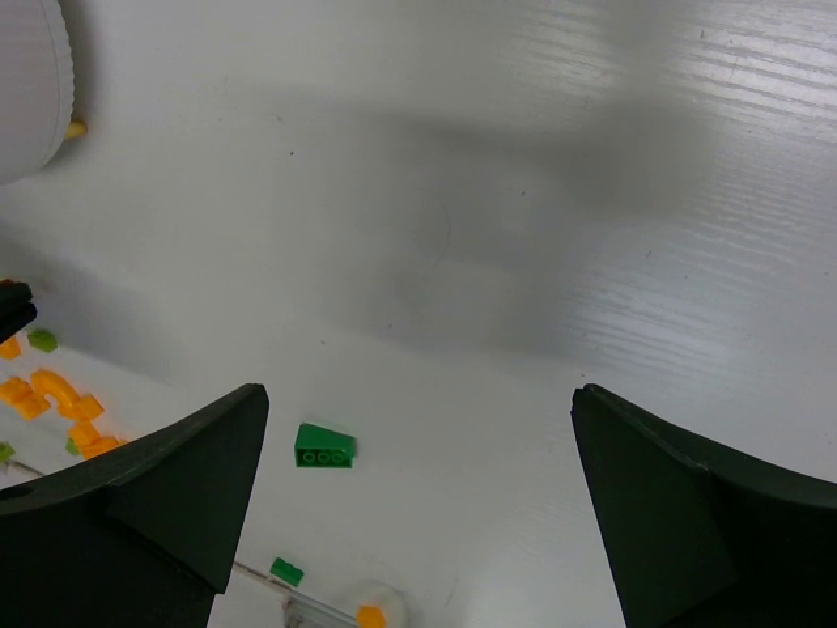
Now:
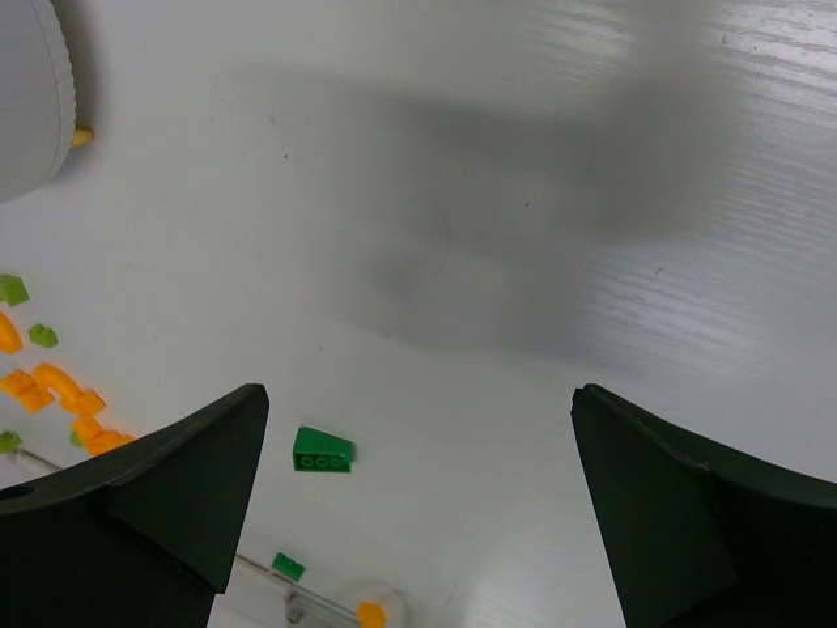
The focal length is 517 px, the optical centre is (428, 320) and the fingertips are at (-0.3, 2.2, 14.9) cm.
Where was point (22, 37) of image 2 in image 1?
[28, 31]
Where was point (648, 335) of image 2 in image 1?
[638, 333]
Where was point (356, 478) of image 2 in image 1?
[357, 474]
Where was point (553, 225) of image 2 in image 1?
[546, 220]
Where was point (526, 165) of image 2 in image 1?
[520, 161]
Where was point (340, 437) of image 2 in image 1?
[341, 432]
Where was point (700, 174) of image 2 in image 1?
[684, 161]
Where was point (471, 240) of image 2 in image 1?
[468, 234]
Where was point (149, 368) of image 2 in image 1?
[149, 370]
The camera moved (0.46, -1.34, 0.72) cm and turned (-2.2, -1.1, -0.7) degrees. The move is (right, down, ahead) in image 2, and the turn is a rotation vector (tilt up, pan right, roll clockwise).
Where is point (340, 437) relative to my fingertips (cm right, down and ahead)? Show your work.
In image 1: (341, 432)
Lens distortion: small
With the camera's turn undone = (341, 432) rotated by (2.2, 1.1, 0.7) degrees = (351, 410)
Shift in y = 410 - 437 = -27 px
Pixels from centre = 410 - 320 = 90 px
Depth = (focal length · move down - pixels from centre · move ahead) / shift = (517 · (-1.34) - 90 · 0.72) / (-27) = (-692.78 - 64.8) / (-27) = -757.58 / (-27) = 28.1 cm
Right of the camera = (x - centre x) · depth / focal length = (340 - 428) · 28.1 / 517 = -4.8 cm
Down from the camera = (y - centre y) · depth / focal length = (437 - 320) · 28.1 / 517 = 6.4 cm
From the fingertips = (right, down, depth) - fingertips = (-4.8, 6.4, 28.1) - (-0.3, 2.2, 14.9) = (-4.5, 4.2, 13.2) cm
Between the fingers? no
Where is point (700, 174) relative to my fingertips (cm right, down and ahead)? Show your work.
In image 1: (684, 161)
Lens distortion: small
With the camera's turn undone = (684, 161) rotated by (2.2, 1.1, 0.7) degrees = (702, 141)
Shift in y = 141 - 174 = -33 px
Pixels from centre = 141 - 320 = -179 px
Depth = (focal length · move down - pixels from centre · move ahead) / shift = (517 · (-1.34) - (-179) · 0.72) / (-33) = (-692.78 - (-128.88)) / (-33) = -563.9 / (-33) = 17.1 cm
Right of the camera = (x - centre x) · depth / focal length = (700 - 428) · 17.1 / 517 = 9.0 cm
Down from the camera = (y - centre y) · depth / focal length = (174 - 320) · 17.1 / 517 = -4.8 cm
From the fingertips = (right, down, depth) - fingertips = (9.0, -4.8, 17.1) - (-0.3, 2.2, 14.9) = (9.3, -7.0, 2.2) cm
Between the fingers? no
